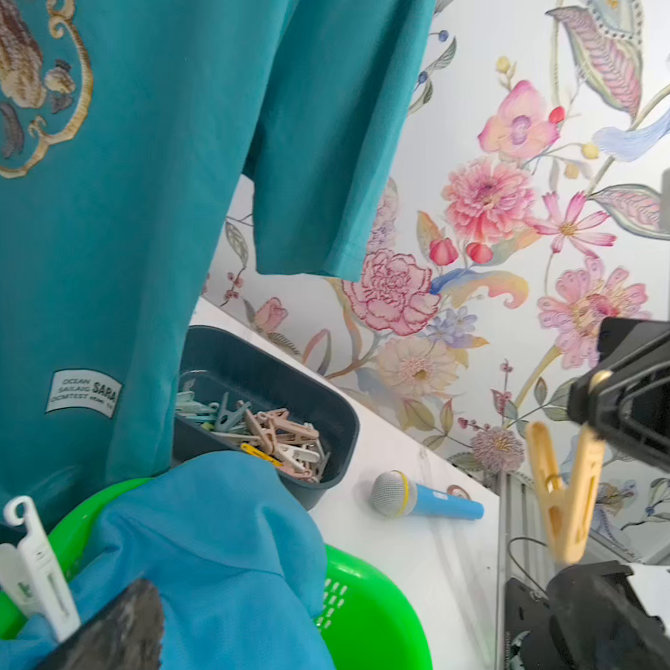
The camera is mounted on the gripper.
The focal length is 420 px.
Prompt: how far in front of the tool tip is the spare clothespins at (x=268, y=434), along the approach
Use a full sentence.
Response: Moving straight along its axis, the tool tip reaches the level of the spare clothespins at (x=268, y=434) after 0.347 meters.

Prompt: Would you say the spare clothespins at (x=268, y=434) is left or right of the gripper? Use a full sentence.
Response: Relative to my fingers, the spare clothespins at (x=268, y=434) are on my left.

Prompt: By how much, and which way, is the yellow clothespin at (x=564, y=492) off to the side of the gripper? Use a full sentence.
Response: The horizontal offset in the image from the tool tip to the yellow clothespin at (x=564, y=492) is 0.082 meters right.

Prompt: how far do the fingers have to go forward to get to the yellow clothespin at (x=564, y=492)
Use a full sentence.
Response: Moving straight along its axis, the tool tip reaches the level of the yellow clothespin at (x=564, y=492) after 0.073 meters.

